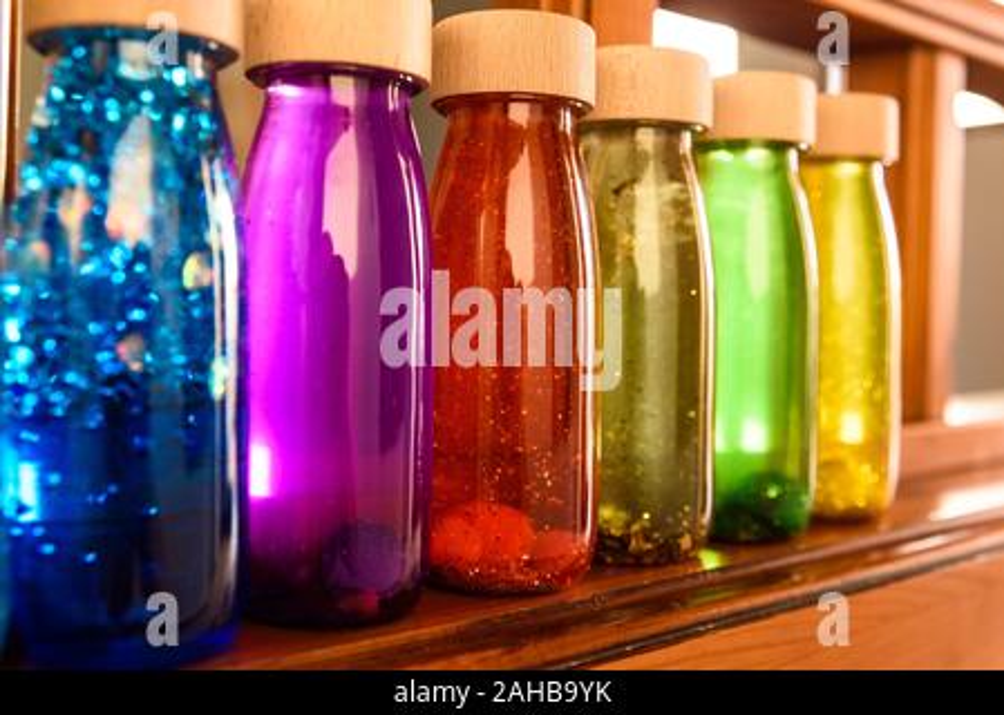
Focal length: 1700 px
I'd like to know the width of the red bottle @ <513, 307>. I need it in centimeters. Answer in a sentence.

I'd put it at 4.6 cm.

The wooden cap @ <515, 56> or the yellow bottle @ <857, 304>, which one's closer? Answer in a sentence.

It looks like the wooden cap is nearer.

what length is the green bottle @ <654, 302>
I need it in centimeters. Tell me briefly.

around 16.2 cm

